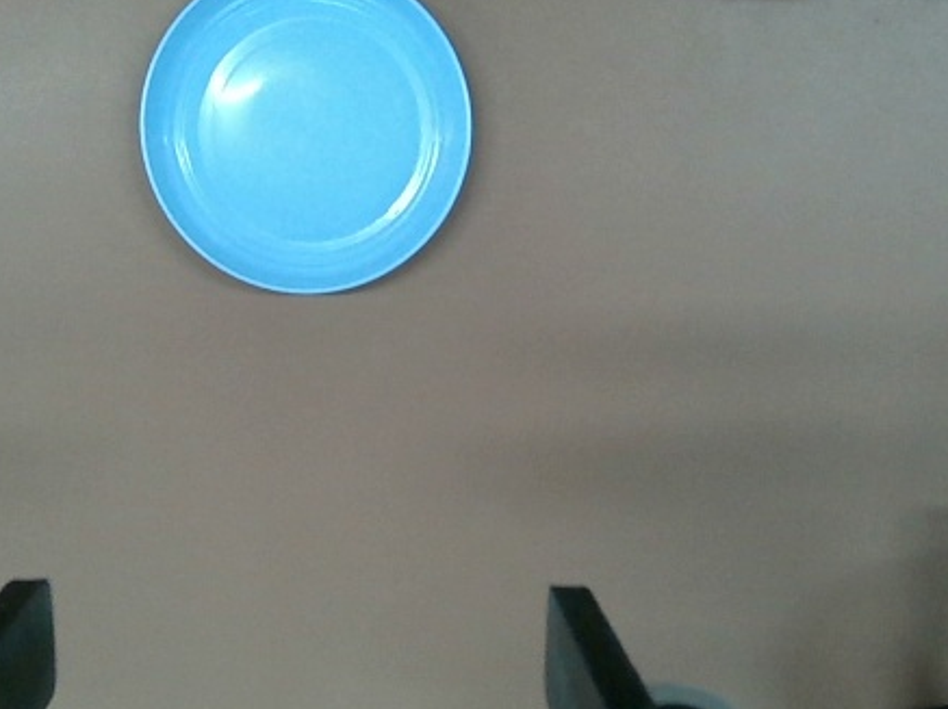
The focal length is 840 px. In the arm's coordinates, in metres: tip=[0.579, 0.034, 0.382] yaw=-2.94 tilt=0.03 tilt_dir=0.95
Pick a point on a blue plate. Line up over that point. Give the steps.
Blue plate: pixel (306, 122)
Where the gripper would land: (353, 312)
Gap right in the image ≈ -0.026 m
Gap up in the image ≈ 0.121 m
Image right, in the arm's axes = (cos(yaw), sin(yaw)) = (cos(-2.94), sin(-2.94)) = (-0.980, -0.200)
Image up, in the arm's axes = (-sin(yaw), cos(yaw)) = (0.200, -0.980)
Move = gap right * image right + gap up * image up = -0.026 * (-0.980, -0.200) + 0.121 * (0.200, -0.980) = (0.050, -0.113) m
Target = tip + move = (0.579, 0.034) + (0.050, -0.113) = (0.629, -0.079) m
Distance to move = sqrt(0.050^2 + (-0.113)^2) = 0.124 m
Lined up before the move (within 0.02 m)? 0.124 >= 0.02, so no
